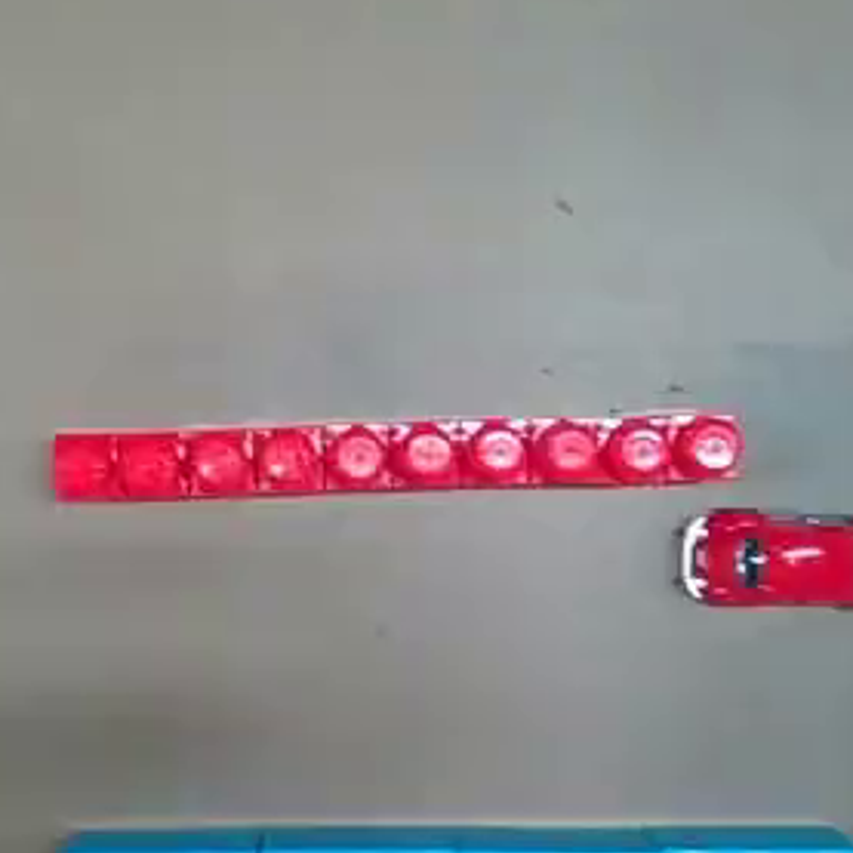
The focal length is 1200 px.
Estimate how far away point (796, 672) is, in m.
0.576
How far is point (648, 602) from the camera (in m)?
0.576
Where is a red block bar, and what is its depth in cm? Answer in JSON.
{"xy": [651, 448], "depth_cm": 52.6}
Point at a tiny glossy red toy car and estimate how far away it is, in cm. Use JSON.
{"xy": [746, 555], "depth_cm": 55.6}
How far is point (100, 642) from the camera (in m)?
0.589
